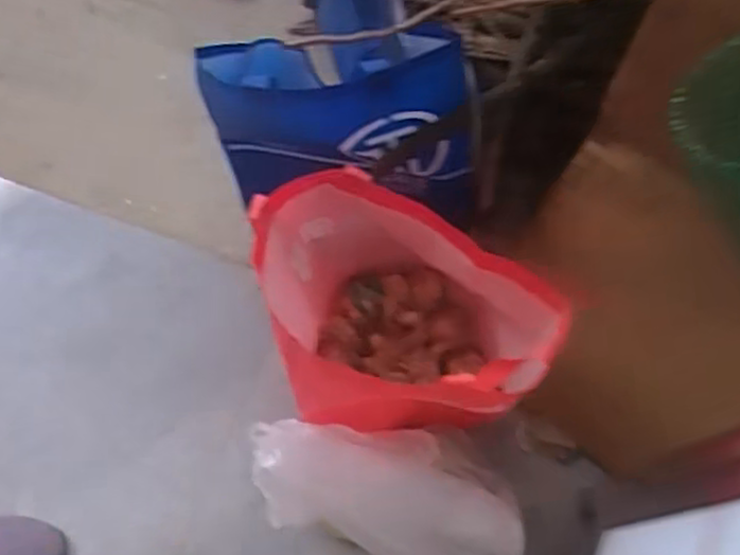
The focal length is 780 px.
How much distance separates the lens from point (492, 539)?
79.3 centimetres

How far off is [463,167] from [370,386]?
29.1 centimetres

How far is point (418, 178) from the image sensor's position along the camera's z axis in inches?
34.47

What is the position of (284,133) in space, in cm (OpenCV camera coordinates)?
(-9.3, -15.7, 85.0)

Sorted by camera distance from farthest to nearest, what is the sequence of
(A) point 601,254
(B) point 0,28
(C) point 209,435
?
1. (B) point 0,28
2. (C) point 209,435
3. (A) point 601,254

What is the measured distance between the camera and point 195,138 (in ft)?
3.479

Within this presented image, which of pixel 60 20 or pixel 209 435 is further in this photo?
pixel 60 20

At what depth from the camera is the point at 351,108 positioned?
760mm

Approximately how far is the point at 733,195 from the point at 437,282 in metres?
0.460

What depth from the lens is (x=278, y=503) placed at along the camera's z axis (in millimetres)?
754

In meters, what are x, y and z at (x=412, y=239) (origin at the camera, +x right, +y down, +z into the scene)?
(0.042, -0.037, 0.766)

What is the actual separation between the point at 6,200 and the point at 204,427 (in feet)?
1.359

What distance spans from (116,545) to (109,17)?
2.513ft

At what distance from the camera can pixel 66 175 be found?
3.463ft

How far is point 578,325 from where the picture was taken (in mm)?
859

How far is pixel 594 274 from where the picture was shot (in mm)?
840

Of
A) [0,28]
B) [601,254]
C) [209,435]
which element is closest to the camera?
[601,254]

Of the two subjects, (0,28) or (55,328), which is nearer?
(55,328)

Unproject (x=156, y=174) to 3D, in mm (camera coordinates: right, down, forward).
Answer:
(-288, -139, 1048)

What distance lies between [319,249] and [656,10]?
0.423 metres

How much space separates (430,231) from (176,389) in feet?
1.318

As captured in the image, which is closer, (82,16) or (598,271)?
(598,271)

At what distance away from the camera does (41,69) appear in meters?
1.141
